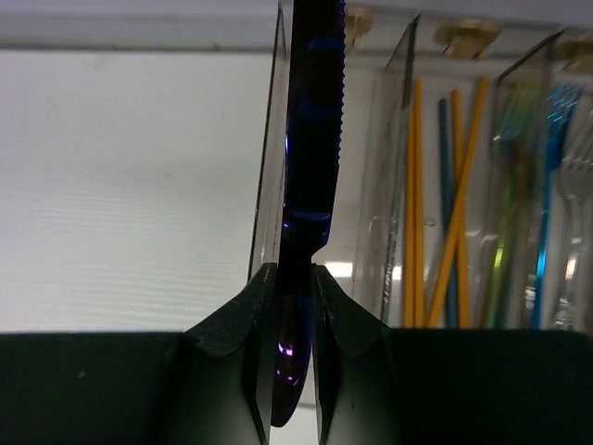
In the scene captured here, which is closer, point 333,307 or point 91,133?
point 333,307

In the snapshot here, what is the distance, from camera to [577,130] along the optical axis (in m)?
0.257

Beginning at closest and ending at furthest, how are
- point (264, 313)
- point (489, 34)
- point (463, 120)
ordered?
point (264, 313)
point (489, 34)
point (463, 120)

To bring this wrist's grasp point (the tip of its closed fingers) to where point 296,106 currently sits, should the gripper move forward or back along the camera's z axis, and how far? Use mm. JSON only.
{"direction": "back", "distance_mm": 29}

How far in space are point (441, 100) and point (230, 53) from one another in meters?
0.159

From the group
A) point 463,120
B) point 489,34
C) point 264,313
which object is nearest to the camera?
point 264,313

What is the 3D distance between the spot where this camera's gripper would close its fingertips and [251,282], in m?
0.033

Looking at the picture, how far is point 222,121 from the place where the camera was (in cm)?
26.6

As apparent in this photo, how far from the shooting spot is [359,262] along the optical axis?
0.852ft

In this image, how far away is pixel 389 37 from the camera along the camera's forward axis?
24.9 cm

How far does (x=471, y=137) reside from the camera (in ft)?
0.849

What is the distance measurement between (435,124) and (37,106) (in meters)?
0.294

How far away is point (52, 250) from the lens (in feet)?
0.862

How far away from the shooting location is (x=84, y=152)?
266 mm

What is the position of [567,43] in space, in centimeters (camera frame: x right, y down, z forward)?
(17.6, -11.4, 23.1)

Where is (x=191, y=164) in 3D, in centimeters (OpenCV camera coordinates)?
(-7.4, -4.1, 26.5)

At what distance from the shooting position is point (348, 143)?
10.38 inches

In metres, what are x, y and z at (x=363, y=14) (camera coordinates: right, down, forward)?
(0.045, -0.132, 0.231)

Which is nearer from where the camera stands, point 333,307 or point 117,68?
point 333,307

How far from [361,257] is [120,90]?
0.215m

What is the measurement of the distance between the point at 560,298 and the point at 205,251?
0.254 metres

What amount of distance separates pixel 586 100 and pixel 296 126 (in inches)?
10.03

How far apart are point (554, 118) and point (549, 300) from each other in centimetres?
12.9

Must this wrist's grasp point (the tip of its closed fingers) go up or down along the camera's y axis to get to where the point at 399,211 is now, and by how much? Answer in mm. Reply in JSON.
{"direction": "up", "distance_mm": 27}

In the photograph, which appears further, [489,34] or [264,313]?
[489,34]

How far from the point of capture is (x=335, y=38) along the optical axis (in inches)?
4.67

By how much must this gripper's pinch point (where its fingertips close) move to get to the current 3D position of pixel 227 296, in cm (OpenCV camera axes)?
(-4.7, 3.3, 11.1)
